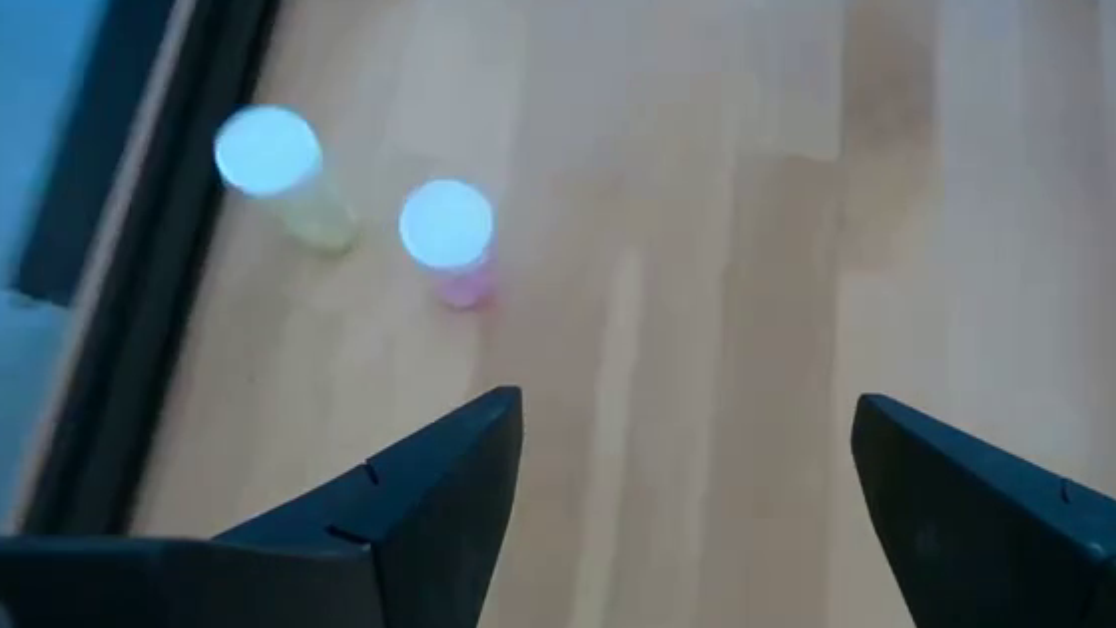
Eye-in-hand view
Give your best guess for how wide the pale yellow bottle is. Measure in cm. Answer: About 2.4 cm across.
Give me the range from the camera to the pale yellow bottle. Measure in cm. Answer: Maybe 18.4 cm.
